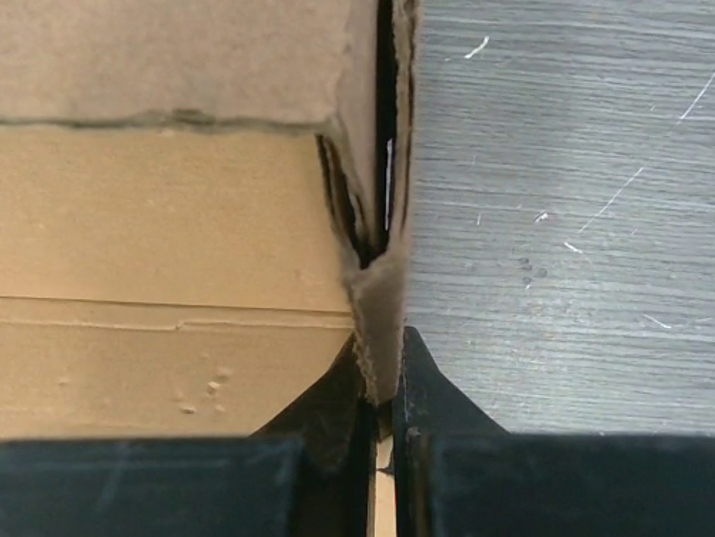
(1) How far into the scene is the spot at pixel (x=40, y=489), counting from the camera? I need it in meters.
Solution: Roughly 0.034 meters.
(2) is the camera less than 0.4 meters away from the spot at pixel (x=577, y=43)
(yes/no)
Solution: Yes
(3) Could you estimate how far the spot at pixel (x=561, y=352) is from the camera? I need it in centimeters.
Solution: Close to 23.0 centimeters.
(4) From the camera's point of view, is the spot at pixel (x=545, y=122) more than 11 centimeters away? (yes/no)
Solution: Yes
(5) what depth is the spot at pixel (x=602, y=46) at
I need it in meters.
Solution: Its depth is about 0.218 meters.
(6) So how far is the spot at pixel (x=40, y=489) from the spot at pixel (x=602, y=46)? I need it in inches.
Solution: It comes to 9.5 inches.
